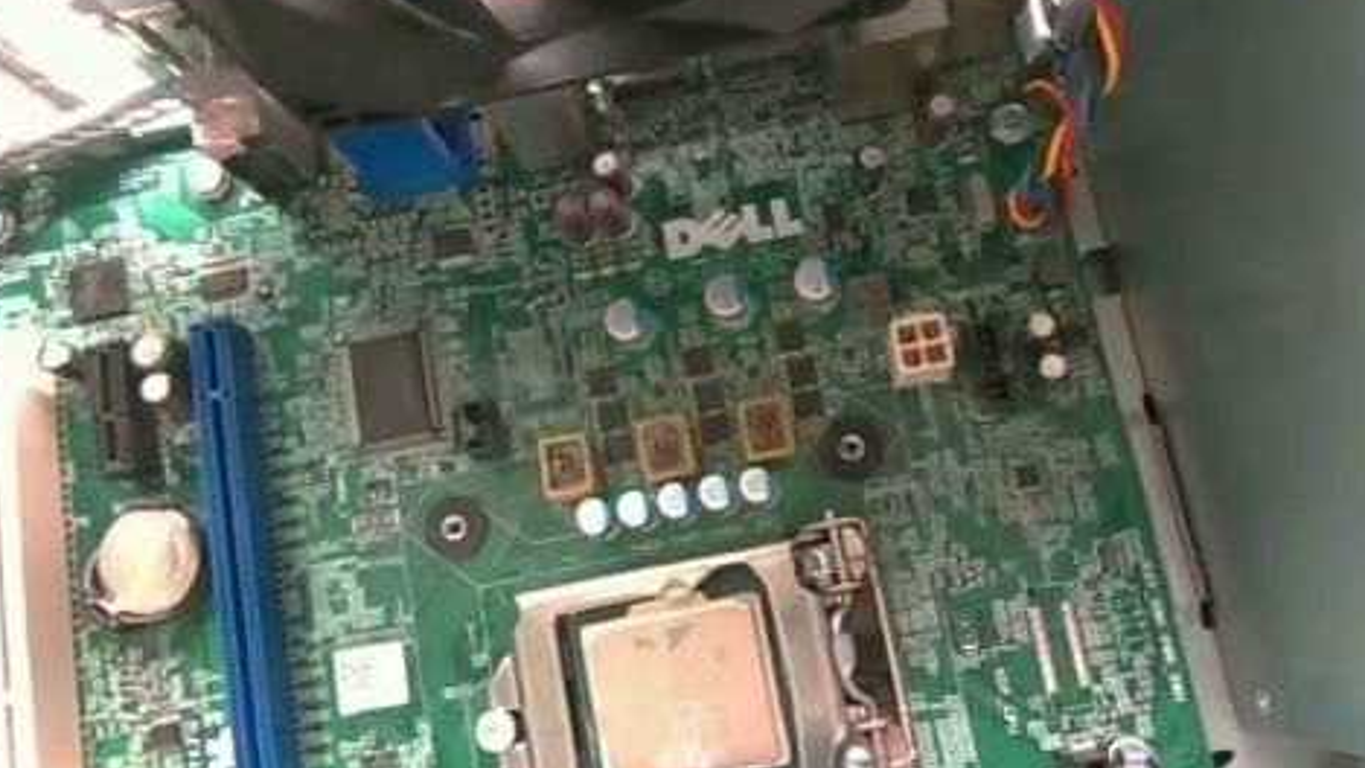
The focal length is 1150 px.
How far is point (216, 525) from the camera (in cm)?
20.7
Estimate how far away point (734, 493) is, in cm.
21.0
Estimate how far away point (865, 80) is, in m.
0.211
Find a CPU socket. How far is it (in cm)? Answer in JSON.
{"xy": [673, 690], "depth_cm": 20.0}
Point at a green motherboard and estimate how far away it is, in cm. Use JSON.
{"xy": [467, 408], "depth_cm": 20.9}
